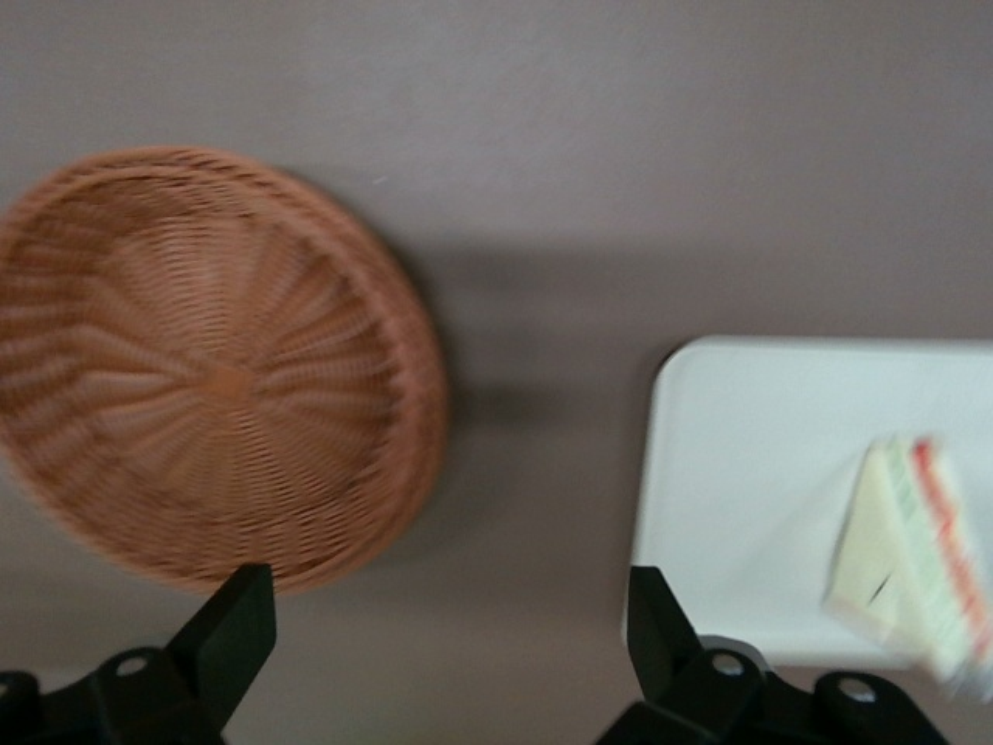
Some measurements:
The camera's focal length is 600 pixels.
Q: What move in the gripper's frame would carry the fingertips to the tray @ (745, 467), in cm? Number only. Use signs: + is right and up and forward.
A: [19.2, -5.6, 26.7]
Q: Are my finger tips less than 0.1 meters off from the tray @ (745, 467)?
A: no
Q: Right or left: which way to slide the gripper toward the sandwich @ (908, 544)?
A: right
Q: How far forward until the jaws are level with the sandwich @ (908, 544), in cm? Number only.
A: 22.0
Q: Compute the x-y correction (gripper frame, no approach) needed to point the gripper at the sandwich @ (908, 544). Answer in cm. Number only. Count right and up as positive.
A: [28.4, -9.4]
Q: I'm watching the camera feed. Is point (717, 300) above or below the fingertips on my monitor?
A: above
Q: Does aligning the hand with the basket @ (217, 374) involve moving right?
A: no
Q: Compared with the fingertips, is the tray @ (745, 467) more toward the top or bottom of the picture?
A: top
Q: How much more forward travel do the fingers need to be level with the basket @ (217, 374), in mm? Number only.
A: 254
